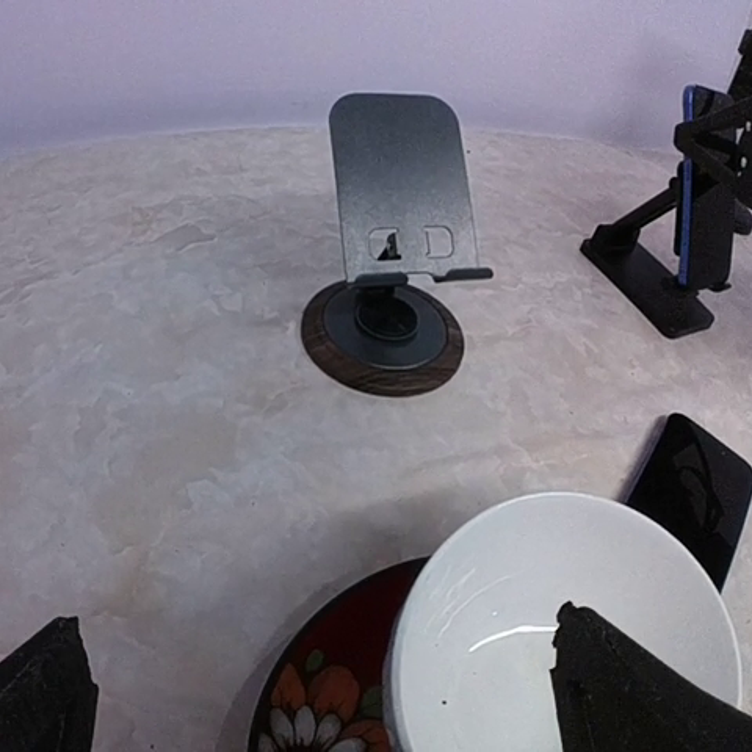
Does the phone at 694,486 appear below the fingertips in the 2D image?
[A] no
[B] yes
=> A
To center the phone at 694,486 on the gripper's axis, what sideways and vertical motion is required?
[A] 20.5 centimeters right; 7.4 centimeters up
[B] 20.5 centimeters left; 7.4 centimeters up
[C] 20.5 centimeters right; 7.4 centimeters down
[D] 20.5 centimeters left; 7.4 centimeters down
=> C
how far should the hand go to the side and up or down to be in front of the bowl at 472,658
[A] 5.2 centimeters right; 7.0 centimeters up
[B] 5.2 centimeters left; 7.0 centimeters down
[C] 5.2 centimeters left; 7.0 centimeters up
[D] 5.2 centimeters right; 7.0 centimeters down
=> D
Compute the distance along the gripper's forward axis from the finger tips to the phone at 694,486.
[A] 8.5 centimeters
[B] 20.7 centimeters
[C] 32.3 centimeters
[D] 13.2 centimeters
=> D
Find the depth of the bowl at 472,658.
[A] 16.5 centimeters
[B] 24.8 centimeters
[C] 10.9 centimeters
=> A
